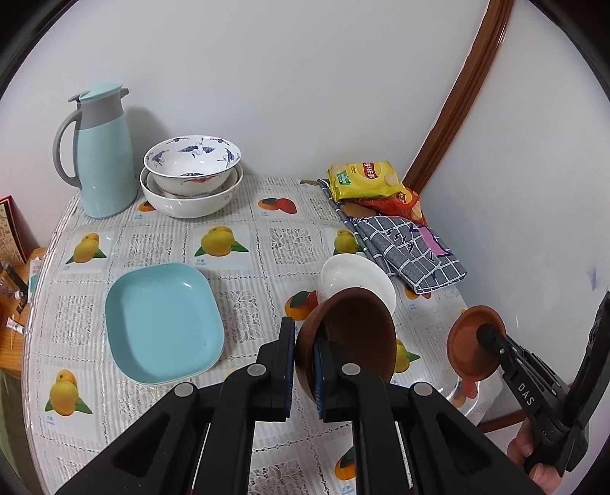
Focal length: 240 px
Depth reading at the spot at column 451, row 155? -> I'd say 57.4 cm.
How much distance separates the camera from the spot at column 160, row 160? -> Looks like 35.7 cm.
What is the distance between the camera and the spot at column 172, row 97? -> Depth: 32.3 cm.
